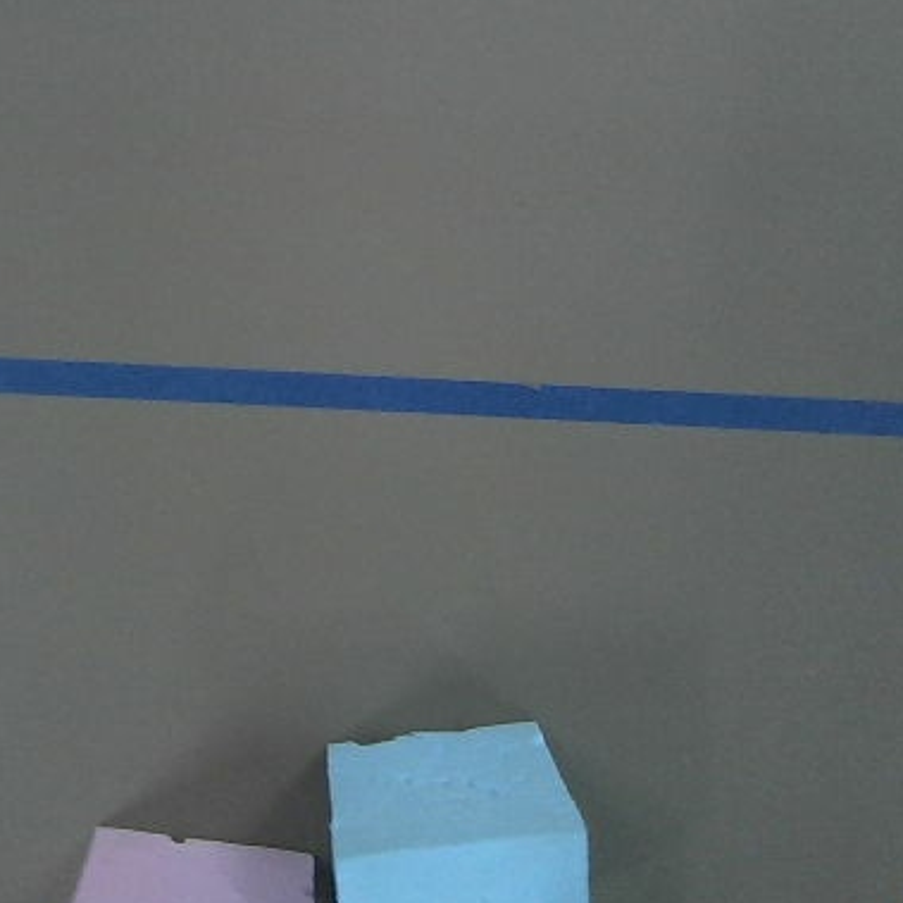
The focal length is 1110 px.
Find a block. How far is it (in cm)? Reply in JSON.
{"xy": [456, 825], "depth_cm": 27.0}
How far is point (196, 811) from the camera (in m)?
0.321
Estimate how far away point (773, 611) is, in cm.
32.2
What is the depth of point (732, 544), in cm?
31.9
